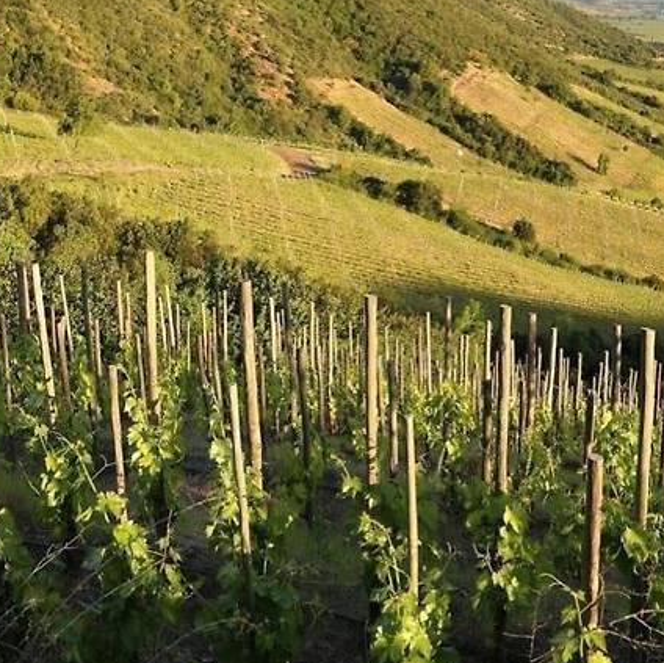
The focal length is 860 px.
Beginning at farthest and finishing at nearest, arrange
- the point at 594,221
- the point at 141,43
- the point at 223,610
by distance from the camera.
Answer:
the point at 141,43 > the point at 594,221 > the point at 223,610

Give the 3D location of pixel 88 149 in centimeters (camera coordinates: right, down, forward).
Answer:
(-1216, -914, 4377)

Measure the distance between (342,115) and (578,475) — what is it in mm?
60361

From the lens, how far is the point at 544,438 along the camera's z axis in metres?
15.6

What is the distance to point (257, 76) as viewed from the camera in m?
68.8

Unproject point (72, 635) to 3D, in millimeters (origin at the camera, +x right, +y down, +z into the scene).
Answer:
(-1784, 2095, 6294)

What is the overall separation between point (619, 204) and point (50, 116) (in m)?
34.2

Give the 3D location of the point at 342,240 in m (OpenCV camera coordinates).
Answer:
(0.51, -4.44, 41.93)

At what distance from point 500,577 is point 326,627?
182 cm

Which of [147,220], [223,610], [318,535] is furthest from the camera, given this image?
[147,220]

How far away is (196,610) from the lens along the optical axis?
7716 mm

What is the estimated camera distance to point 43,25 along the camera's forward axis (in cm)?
5923

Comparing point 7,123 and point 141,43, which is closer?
point 7,123

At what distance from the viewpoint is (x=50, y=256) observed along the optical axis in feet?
102

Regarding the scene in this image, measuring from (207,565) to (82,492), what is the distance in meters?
1.45

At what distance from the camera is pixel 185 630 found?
740 cm

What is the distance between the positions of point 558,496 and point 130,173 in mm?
37748

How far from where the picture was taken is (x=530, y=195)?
5315cm

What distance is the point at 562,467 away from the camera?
15.2 m

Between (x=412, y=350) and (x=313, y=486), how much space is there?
12.9 metres

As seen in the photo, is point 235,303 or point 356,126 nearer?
point 235,303

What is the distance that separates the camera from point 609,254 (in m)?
47.1

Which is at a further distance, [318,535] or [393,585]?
[318,535]
